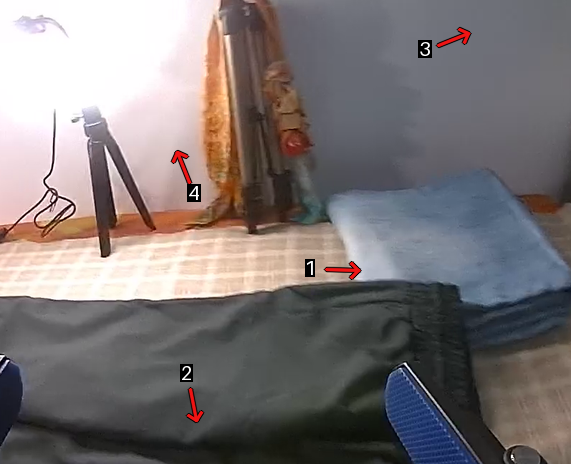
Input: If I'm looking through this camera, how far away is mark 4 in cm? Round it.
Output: 61
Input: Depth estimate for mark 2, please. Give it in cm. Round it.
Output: 31
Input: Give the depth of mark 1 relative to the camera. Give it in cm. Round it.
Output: 46
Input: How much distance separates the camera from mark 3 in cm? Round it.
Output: 52
